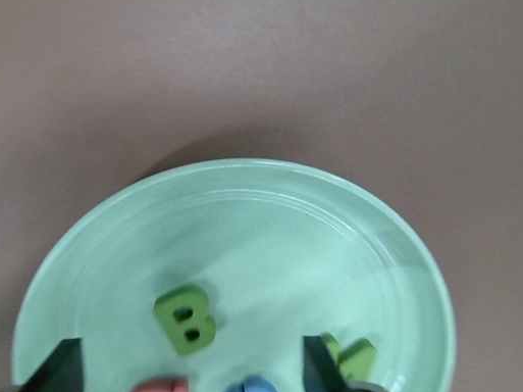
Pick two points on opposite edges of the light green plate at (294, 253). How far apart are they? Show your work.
Real size: about 18.3 cm
Edge pixels: (23, 302), (449, 302)
Size in pixels = 449 - 23 = 426 px
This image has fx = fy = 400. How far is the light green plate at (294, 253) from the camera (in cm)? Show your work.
Distance = focal length * real size / size in pixels = 400 * 18.3 / 426 = 17.2 cm
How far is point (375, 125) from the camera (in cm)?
17.8
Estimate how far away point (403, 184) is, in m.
0.186
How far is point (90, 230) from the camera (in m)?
0.164
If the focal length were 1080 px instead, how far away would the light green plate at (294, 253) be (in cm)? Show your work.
Distance = focal length * real size / size in pixels = 1080 * 18.3 / 426 = 46.4 cm
